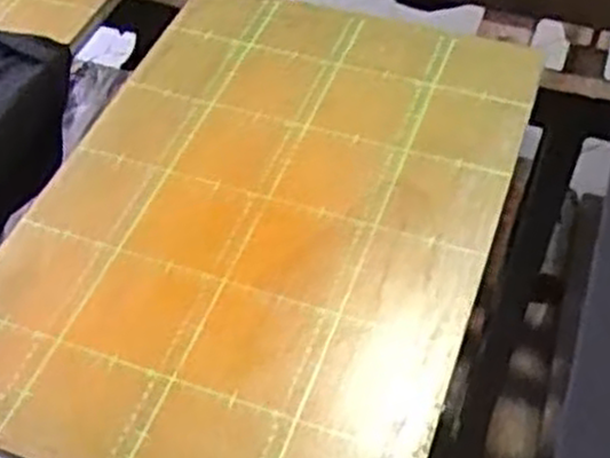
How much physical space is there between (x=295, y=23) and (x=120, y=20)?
281 mm

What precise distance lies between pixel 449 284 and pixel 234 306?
0.579 feet

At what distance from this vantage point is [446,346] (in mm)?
655

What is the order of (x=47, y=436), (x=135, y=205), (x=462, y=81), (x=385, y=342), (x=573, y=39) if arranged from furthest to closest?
(x=573, y=39)
(x=462, y=81)
(x=135, y=205)
(x=385, y=342)
(x=47, y=436)

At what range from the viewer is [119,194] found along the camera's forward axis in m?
0.761

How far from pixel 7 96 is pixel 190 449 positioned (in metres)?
0.447

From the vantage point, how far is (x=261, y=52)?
34.43 inches

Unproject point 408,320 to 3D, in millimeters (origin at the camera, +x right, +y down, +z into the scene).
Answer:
(82, 73, 674)

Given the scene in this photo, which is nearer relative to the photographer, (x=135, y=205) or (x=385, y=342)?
(x=385, y=342)

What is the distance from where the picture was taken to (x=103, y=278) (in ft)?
2.297

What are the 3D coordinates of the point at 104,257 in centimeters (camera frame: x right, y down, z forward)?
(-17.1, 2.4, 70.9)

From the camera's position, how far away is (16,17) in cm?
92.9

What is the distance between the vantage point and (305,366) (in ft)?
2.096

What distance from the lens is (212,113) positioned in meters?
0.820

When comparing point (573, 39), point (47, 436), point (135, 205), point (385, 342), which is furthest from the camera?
point (573, 39)

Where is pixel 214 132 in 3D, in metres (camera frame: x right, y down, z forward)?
(-0.087, -0.092, 0.806)

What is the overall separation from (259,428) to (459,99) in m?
0.395

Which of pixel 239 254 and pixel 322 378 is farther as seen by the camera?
pixel 239 254

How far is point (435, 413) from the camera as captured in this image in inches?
24.30

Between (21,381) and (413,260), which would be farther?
(413,260)

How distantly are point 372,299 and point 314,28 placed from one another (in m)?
0.344

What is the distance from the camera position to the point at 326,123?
81.0 centimetres

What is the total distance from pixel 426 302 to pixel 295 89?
0.888ft
